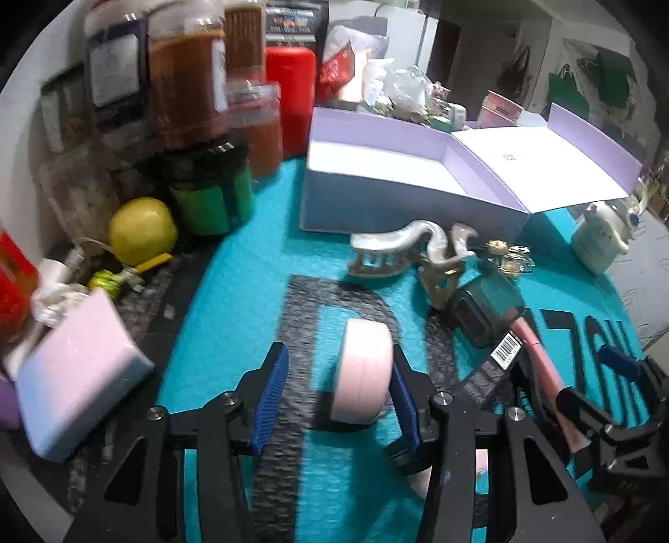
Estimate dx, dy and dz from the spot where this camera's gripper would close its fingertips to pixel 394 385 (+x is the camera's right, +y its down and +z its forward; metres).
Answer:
(0.026, 0.008, -0.031)

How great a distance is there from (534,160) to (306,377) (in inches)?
14.92

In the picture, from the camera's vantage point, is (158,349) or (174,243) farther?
(174,243)

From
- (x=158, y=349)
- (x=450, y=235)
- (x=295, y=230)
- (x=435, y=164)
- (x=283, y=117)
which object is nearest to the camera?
(x=158, y=349)

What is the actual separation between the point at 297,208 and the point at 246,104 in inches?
4.50

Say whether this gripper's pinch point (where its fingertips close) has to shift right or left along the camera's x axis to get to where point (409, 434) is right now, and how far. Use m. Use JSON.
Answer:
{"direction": "right", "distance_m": 0.025}

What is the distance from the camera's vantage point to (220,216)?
0.618ft

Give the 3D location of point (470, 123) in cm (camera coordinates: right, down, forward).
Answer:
(43.8, -50.8, 61.7)

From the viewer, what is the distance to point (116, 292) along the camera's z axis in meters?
0.146

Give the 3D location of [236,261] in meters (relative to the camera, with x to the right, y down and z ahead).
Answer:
(-0.074, -0.017, 0.187)

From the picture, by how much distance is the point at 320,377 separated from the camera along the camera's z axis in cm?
13.8

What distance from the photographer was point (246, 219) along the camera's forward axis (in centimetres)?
21.2

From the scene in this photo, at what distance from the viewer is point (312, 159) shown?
303mm

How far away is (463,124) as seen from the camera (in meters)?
0.443

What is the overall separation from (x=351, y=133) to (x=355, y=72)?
0.162 meters

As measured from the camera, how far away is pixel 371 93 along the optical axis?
0.387m

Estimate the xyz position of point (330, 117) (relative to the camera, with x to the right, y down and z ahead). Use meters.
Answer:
(-0.003, -0.244, 0.322)

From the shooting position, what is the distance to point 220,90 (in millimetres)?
137

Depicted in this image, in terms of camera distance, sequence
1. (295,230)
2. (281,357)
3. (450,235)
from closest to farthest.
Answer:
1. (281,357)
2. (450,235)
3. (295,230)

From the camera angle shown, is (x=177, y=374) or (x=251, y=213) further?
(x=251, y=213)

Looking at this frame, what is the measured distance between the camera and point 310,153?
19.3cm

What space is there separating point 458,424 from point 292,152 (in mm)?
335

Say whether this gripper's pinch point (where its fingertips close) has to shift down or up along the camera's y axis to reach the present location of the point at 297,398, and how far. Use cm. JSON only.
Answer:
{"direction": "down", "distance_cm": 2.8}

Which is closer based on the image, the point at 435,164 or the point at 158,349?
the point at 158,349

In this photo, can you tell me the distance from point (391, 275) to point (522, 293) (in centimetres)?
14.7

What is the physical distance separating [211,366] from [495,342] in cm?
18.1

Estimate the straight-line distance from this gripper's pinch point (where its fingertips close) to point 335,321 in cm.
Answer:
3.5
